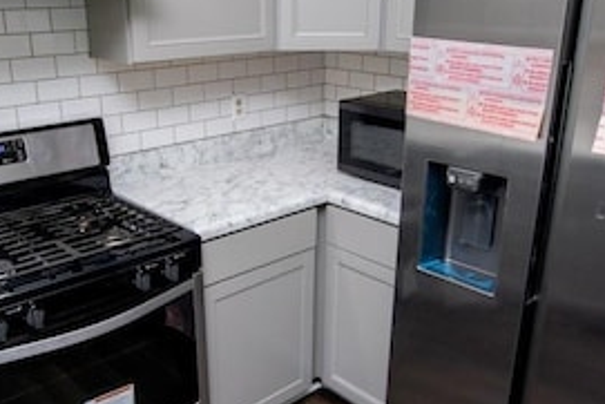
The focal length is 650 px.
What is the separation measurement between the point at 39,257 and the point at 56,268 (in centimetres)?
11

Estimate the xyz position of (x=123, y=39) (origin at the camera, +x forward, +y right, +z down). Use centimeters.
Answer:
(204, -57, -51)

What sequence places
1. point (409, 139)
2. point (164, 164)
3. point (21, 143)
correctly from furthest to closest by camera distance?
point (164, 164) → point (21, 143) → point (409, 139)

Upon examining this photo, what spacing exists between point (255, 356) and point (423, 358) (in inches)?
25.6

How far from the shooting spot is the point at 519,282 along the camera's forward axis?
5.36ft

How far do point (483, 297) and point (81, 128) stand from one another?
1427 mm

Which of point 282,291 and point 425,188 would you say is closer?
point 425,188

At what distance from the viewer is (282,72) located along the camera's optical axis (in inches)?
113

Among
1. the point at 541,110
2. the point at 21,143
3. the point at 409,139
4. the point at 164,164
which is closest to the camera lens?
the point at 541,110

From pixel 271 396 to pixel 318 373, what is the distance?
10.6 inches

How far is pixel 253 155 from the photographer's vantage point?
2785 millimetres

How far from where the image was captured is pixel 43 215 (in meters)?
2.05

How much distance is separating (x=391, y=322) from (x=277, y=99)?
124 cm

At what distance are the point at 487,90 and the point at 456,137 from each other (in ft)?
0.48

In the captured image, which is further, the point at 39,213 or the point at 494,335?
the point at 39,213

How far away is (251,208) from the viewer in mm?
2142

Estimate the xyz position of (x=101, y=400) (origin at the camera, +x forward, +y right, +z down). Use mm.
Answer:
(1808, -569, 560)

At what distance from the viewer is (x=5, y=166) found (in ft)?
6.75

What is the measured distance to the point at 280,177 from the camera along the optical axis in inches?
98.0

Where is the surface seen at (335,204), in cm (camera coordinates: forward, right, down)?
(228, 11, 1)

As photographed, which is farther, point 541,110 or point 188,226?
point 188,226

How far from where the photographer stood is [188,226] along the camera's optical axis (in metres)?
1.98

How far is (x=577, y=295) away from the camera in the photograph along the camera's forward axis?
156cm
